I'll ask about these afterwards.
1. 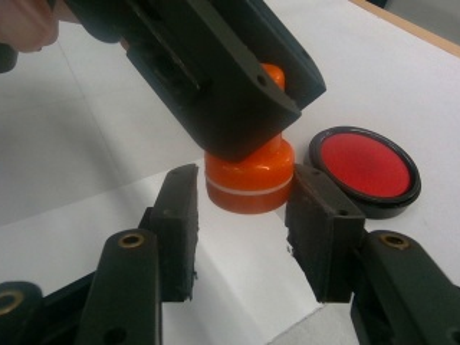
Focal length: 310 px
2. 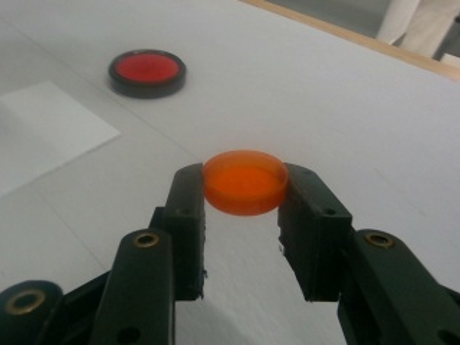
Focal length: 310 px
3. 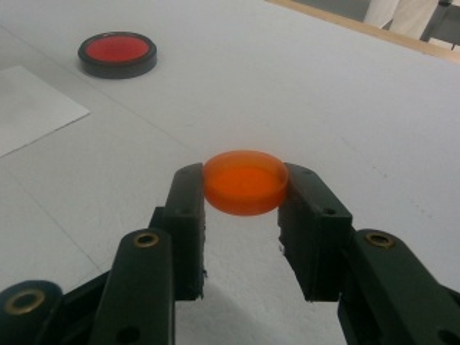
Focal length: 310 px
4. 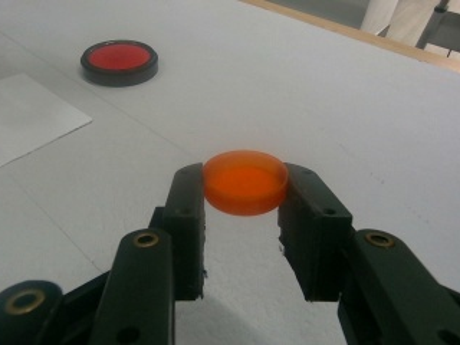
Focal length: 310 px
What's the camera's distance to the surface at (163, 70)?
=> 29.3cm
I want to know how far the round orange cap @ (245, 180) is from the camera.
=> 8.4cm
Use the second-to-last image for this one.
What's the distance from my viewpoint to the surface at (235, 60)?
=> 30.3cm
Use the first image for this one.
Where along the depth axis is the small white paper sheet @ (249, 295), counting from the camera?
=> 14.2cm
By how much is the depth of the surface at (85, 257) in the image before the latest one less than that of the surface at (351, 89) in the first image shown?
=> 13.0cm
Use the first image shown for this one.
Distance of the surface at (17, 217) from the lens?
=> 15.1cm
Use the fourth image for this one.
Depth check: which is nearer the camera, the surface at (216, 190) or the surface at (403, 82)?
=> The surface at (216, 190)
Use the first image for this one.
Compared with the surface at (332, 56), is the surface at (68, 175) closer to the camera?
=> Yes
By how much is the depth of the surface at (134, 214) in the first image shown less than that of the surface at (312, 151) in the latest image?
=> 6.6cm
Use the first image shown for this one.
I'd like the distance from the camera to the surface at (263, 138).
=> 9.8cm
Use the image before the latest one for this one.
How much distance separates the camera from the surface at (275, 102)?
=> 25.8cm
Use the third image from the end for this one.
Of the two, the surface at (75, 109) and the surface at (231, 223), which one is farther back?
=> The surface at (75, 109)
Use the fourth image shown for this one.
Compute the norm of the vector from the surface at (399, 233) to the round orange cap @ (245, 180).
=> 13.9cm
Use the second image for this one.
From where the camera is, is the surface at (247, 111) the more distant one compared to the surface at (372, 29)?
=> No
